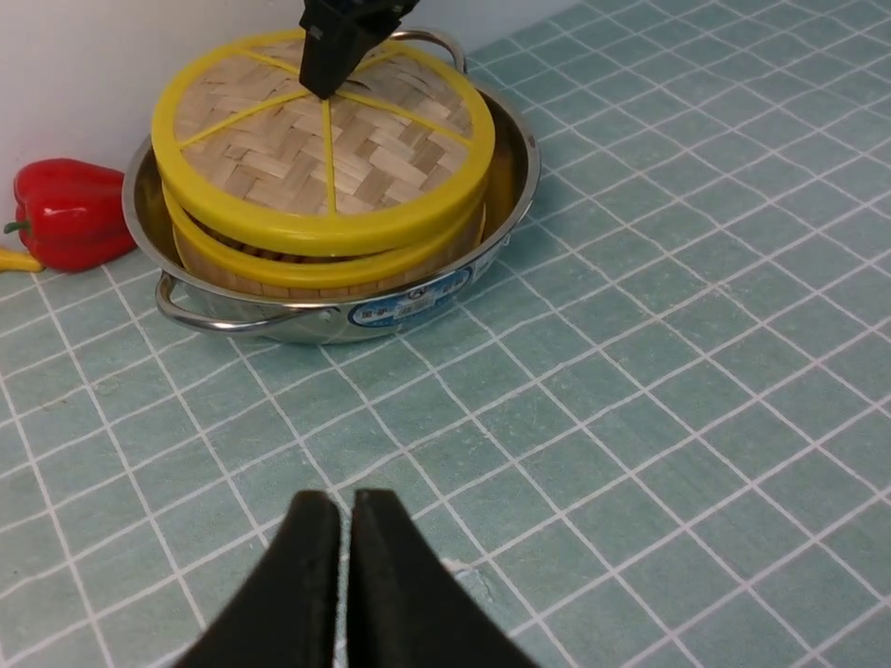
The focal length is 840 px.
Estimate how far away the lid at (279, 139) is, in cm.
50.8
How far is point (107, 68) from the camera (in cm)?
59.3
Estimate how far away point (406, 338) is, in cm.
54.2
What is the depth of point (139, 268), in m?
0.608
